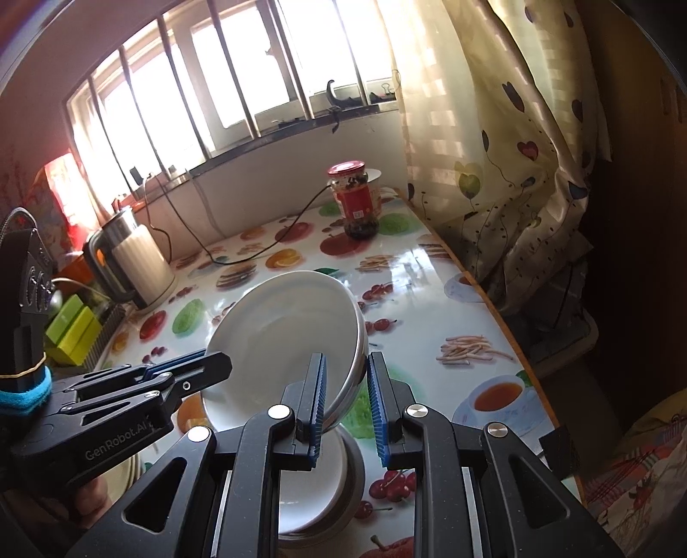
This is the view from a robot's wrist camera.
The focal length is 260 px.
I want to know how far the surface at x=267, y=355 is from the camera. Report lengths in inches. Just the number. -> 6.4
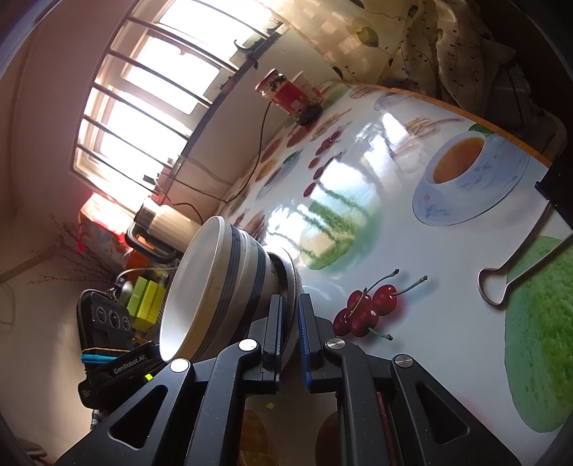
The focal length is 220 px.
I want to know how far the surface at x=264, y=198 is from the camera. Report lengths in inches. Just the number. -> 15.0
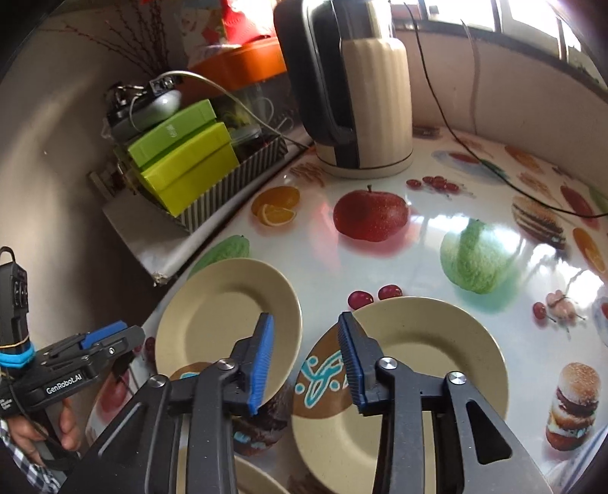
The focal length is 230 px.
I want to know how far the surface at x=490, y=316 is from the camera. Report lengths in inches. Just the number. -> 5.5
